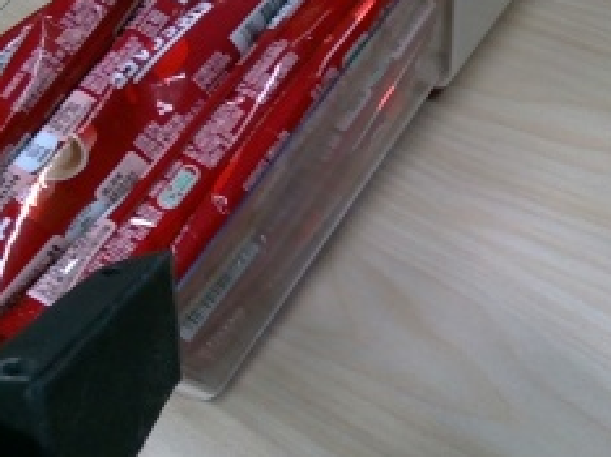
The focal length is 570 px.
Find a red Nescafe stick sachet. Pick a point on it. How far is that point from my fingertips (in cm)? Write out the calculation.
Where the fingertips would meet: pixel (406, 268), depth ≈ 11.2 cm
Red Nescafe stick sachet: pixel (69, 37), depth ≈ 17.8 cm
Ahead = object depth - fingertip depth = 17.8 - 11.2 = 6.6 cm
Right of the fingertips ≈ -10.1 cm
Down from the fingertips ≈ -6.9 cm
Distance = √(ahead² + right² + down²) = √(6.6² + (-10.1)² + (-6.9)²) = 13.9 cm
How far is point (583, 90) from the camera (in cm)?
24.2
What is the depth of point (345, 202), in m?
0.20
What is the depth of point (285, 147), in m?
0.15
